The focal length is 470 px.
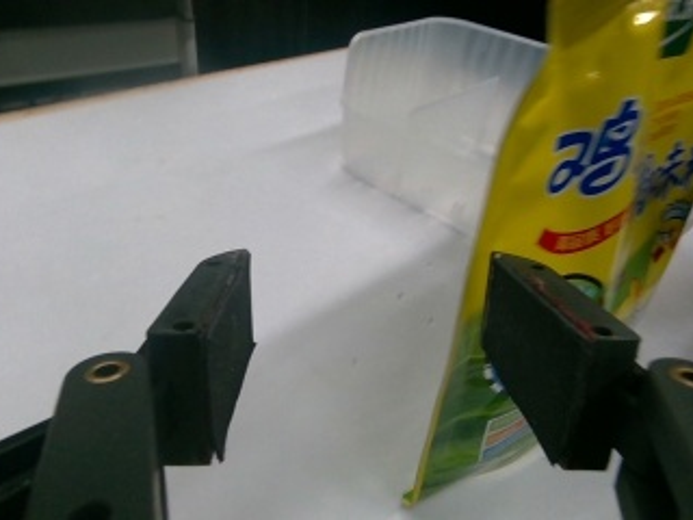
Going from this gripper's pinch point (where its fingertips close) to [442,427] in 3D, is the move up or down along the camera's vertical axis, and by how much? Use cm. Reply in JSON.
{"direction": "down", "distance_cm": 4.5}

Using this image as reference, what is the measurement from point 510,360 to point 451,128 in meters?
0.298

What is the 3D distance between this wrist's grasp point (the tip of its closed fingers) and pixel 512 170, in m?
0.048

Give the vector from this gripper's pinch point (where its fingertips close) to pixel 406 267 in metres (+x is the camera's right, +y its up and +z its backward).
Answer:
(0.031, 0.003, -0.167)

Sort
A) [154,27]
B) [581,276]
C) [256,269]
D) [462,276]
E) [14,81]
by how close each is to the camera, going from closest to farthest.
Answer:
[581,276], [256,269], [462,276], [14,81], [154,27]

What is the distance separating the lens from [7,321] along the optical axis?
0.695 ft

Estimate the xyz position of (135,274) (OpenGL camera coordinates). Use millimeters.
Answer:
(-113, -8, -246)

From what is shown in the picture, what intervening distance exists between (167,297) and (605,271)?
19.5cm

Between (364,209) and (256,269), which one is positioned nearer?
(256,269)

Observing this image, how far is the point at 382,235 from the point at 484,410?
168mm

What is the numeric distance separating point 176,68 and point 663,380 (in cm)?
183.2

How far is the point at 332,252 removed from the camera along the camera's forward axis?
0.282 m

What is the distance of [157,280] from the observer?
0.245 metres

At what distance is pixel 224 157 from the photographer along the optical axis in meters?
0.351

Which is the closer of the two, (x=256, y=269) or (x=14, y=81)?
(x=256, y=269)

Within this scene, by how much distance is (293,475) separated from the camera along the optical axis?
178 mm

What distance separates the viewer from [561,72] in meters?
0.113

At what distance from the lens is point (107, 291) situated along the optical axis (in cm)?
23.5

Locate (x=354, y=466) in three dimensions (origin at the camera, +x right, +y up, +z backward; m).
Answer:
(0.003, -0.081, -0.185)

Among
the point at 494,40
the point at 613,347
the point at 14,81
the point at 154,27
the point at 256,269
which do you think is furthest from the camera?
the point at 154,27

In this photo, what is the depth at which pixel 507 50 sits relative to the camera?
1.193ft

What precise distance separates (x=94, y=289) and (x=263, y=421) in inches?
4.55

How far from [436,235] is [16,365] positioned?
0.789 ft

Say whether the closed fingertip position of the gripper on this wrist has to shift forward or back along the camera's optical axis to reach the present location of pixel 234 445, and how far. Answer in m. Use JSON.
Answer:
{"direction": "forward", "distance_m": 0.070}

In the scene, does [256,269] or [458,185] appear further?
[458,185]

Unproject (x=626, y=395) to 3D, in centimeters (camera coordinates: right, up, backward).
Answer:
(4.1, -2.0, -7.0)

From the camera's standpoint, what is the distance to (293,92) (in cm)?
46.9
